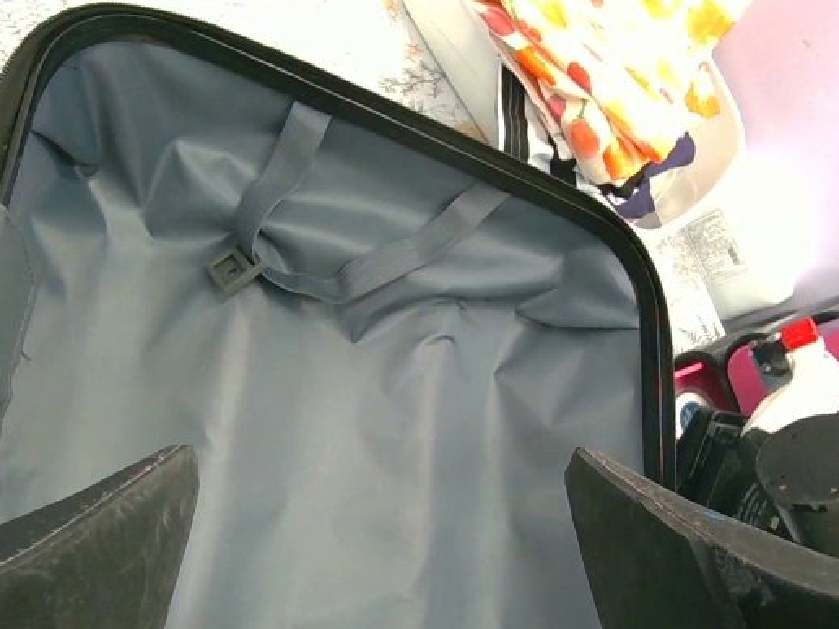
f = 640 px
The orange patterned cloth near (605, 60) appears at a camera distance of 43.4 cm.
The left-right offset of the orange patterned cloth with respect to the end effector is 14.8 cm right.
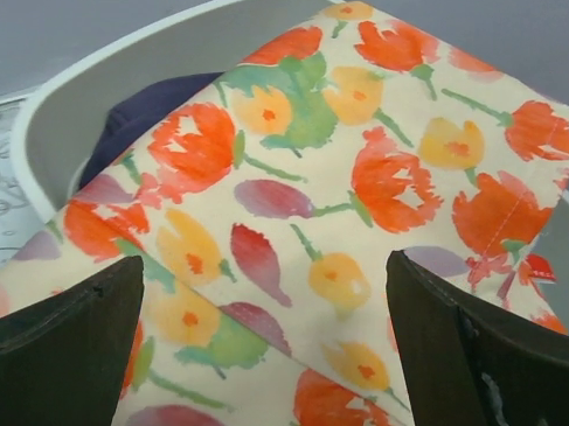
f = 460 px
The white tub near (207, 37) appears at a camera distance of 32.9 cm.
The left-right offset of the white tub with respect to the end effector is 4.4 cm left.
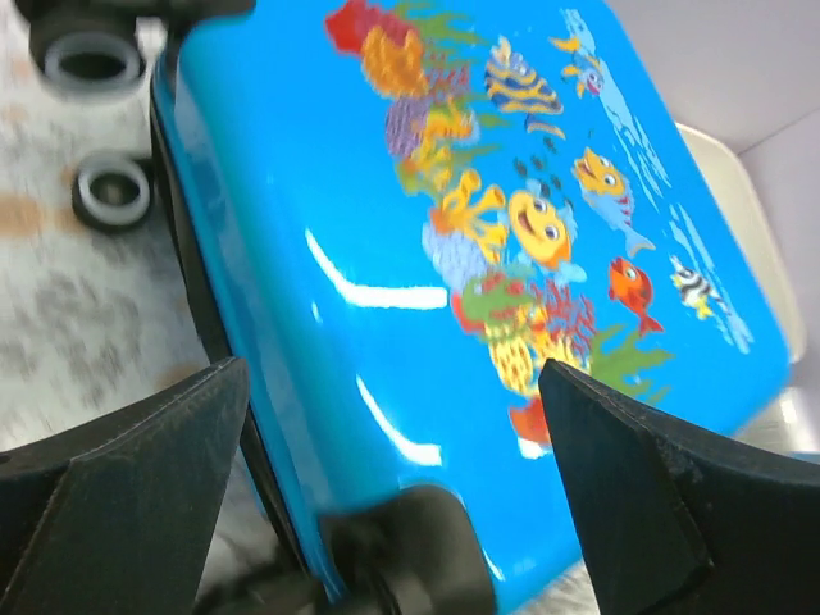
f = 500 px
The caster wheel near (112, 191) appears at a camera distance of 39.2 cm.
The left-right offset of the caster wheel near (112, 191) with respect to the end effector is 22.7 cm left.
